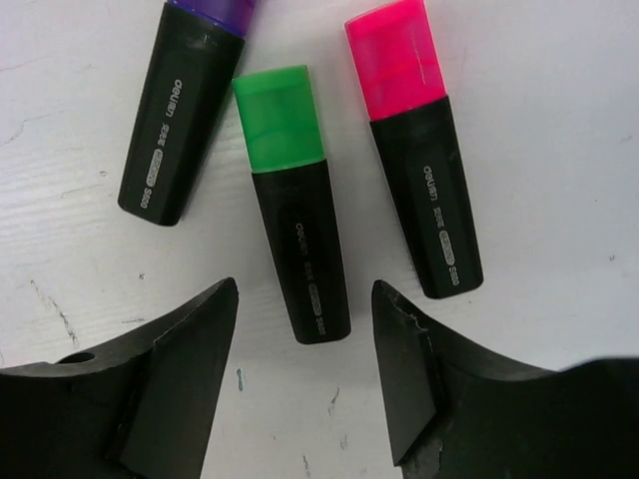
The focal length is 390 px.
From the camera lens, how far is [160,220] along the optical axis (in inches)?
5.82

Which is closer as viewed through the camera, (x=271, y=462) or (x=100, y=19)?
(x=100, y=19)

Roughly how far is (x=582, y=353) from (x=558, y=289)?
0.036 meters

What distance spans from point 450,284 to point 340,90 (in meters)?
0.084

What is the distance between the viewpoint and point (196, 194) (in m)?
0.155

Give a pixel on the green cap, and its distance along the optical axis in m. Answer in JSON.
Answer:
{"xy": [280, 118], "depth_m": 0.131}

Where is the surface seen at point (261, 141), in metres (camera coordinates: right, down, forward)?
(-0.020, -0.036, 0.134)

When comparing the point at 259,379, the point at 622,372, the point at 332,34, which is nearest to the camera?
the point at 622,372

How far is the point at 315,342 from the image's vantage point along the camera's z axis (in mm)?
162

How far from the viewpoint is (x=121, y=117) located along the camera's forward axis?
14.6 cm

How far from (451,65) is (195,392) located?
134 mm

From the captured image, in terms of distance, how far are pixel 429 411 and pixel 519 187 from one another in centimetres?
11.0

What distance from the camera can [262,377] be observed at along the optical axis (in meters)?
0.185

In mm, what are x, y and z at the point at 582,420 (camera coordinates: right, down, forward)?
(25, 17, 37)

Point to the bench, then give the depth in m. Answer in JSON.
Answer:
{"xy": [559, 120], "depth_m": 0.143}

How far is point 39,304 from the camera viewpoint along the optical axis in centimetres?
17.4

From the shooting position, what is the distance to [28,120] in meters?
0.147

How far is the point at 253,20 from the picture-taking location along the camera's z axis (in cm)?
13.5

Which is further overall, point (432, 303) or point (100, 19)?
point (432, 303)
